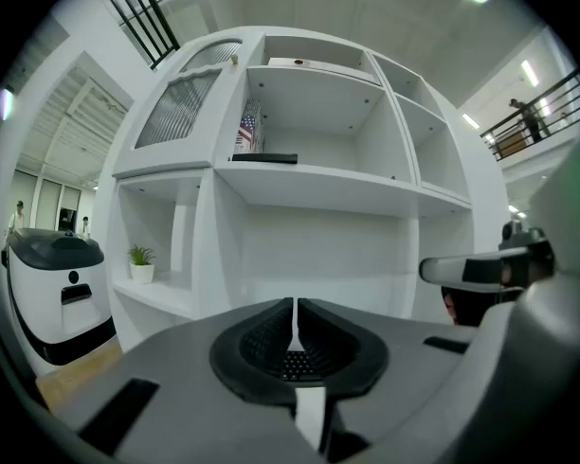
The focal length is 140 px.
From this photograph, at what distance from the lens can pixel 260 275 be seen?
1.634ft

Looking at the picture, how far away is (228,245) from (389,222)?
58.4cm

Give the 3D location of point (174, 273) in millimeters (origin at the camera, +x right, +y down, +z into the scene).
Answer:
(-387, 141, 402)

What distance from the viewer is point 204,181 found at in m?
0.212

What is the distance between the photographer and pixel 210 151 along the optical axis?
8.01 inches

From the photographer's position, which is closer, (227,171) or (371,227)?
(227,171)

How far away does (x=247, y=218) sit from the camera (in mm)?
476

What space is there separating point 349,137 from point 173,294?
744 millimetres

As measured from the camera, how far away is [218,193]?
250mm

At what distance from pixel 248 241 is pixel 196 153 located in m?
0.345

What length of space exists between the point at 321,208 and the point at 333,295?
1.061 feet

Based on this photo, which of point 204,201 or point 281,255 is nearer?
point 204,201

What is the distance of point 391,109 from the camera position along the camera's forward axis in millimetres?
252

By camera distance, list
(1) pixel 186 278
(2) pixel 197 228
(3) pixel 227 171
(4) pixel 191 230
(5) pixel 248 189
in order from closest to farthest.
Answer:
1. (2) pixel 197 228
2. (3) pixel 227 171
3. (5) pixel 248 189
4. (1) pixel 186 278
5. (4) pixel 191 230

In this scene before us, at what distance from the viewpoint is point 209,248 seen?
233 millimetres

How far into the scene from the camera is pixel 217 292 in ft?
0.847

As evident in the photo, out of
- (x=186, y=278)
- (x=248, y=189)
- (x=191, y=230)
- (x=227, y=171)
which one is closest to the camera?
(x=227, y=171)

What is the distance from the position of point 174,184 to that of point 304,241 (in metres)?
0.412

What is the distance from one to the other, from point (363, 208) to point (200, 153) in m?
0.454

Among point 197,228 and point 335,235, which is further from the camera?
point 335,235

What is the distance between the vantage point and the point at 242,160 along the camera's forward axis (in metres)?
0.221

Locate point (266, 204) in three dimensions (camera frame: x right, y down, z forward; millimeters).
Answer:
(-75, -90, 454)

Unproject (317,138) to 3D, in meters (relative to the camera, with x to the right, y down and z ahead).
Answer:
(0.105, -0.357, 0.481)
